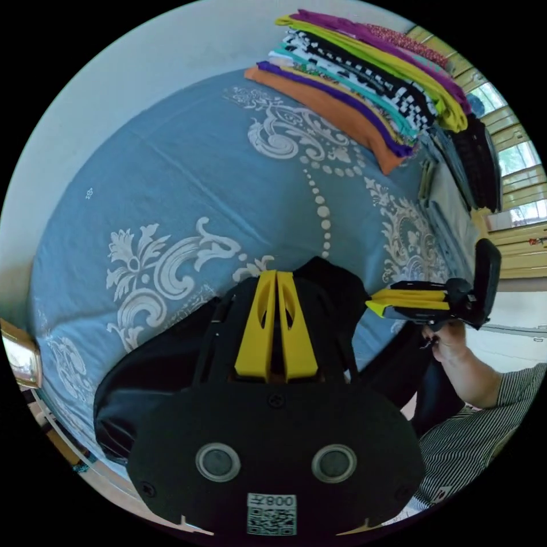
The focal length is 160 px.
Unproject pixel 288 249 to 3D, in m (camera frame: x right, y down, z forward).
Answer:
(0.034, -0.052, 0.344)

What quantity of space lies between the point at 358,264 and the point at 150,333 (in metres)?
0.522

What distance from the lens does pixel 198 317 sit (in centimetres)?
30.3

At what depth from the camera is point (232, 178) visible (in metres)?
0.330

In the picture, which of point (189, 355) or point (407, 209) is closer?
point (189, 355)

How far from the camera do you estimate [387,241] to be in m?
0.393

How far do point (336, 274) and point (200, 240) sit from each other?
313 millimetres

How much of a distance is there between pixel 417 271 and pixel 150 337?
798mm

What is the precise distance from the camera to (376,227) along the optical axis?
1.275 ft

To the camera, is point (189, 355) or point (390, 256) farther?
point (390, 256)

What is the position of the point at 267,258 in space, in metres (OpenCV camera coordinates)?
(-0.012, -0.031, 0.336)

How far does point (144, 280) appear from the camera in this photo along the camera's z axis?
287 millimetres

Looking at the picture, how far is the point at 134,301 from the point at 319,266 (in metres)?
0.430

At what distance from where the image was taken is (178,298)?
0.993ft

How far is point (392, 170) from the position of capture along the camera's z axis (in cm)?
42.2

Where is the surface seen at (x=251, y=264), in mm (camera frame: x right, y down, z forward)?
(-45, -19, 330)

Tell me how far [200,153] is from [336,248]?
1.357 feet

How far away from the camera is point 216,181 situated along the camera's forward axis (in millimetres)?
323

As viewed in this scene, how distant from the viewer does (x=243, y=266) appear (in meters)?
0.328

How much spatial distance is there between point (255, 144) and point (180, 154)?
0.194 metres
